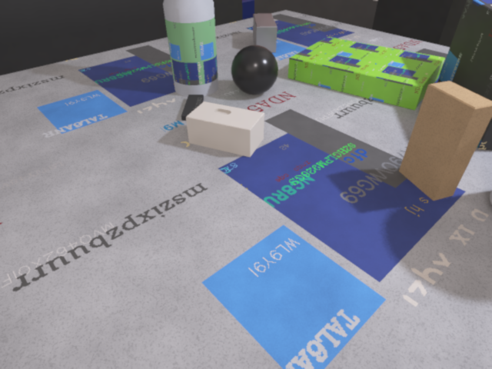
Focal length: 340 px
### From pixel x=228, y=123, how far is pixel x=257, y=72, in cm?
11

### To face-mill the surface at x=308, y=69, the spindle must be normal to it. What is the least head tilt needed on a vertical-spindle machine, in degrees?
90

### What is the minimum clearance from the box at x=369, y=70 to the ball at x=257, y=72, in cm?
4

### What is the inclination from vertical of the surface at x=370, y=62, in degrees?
90

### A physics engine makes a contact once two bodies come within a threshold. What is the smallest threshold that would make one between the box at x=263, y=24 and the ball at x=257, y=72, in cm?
12

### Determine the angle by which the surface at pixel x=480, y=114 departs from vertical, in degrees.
0

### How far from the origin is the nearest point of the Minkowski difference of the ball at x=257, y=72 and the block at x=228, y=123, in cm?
7

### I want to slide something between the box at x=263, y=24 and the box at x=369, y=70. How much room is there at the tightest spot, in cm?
7

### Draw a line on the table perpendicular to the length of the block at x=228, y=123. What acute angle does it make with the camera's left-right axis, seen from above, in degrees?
67

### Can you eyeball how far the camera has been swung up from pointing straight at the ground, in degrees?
51

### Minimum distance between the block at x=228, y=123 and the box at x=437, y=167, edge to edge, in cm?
13

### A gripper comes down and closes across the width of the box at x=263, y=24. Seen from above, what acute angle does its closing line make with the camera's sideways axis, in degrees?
2

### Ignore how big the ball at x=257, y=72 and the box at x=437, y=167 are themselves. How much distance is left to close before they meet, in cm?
18

